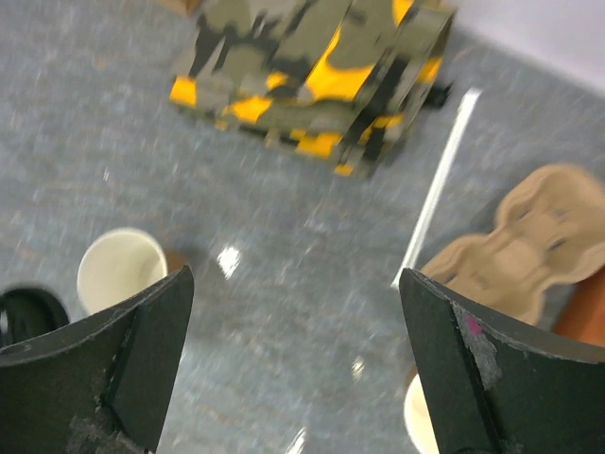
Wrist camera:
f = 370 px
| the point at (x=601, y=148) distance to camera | 41cm |
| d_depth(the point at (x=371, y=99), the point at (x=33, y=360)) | 32cm |
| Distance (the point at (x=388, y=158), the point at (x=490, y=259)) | 16cm |
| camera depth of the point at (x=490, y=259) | 37cm |
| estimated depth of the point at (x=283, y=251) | 42cm |
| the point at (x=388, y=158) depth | 43cm |
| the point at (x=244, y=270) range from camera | 42cm |
